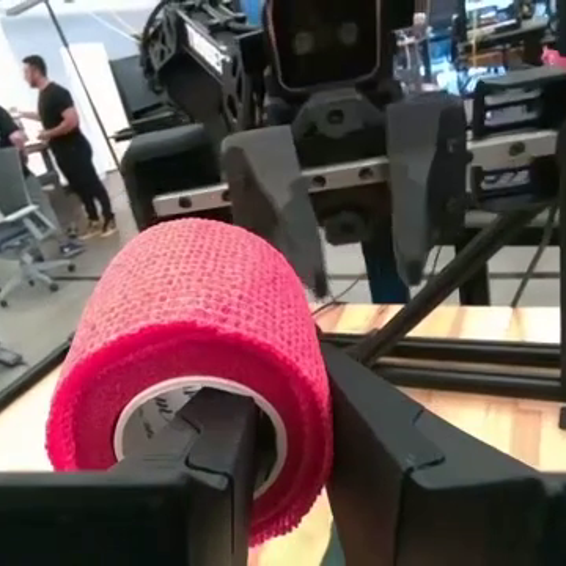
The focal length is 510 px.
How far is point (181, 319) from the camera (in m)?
0.082
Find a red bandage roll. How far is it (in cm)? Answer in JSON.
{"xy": [195, 323], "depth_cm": 8.1}
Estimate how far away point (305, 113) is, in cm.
21.5
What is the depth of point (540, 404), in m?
0.500
